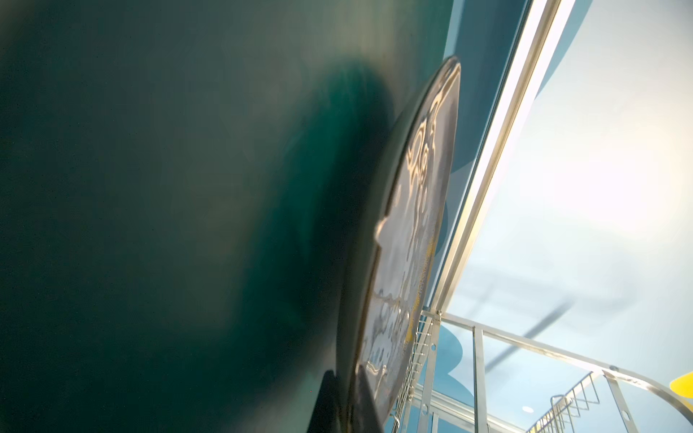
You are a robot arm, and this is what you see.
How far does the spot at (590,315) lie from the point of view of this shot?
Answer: Looking through the camera, the spot at (590,315) is about 40.5 cm away.
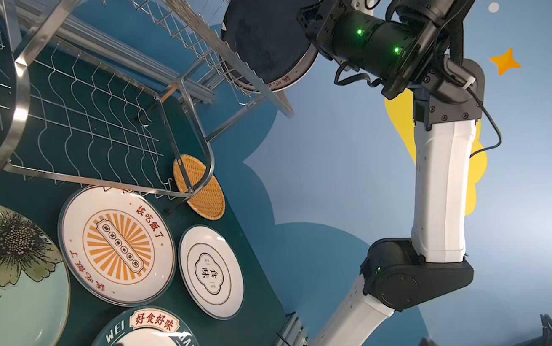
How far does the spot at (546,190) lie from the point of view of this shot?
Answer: Looking through the camera, the spot at (546,190) is about 66.0 cm away.
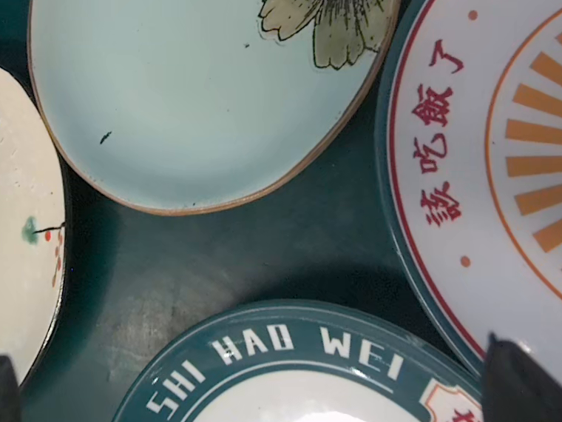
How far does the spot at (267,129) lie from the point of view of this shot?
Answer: Looking through the camera, the spot at (267,129) is about 22.6 cm away.
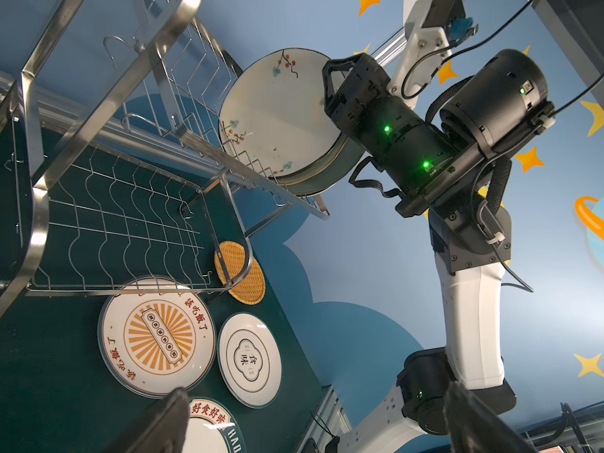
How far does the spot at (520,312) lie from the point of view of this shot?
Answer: Looking through the camera, the spot at (520,312) is about 60.2 cm away.
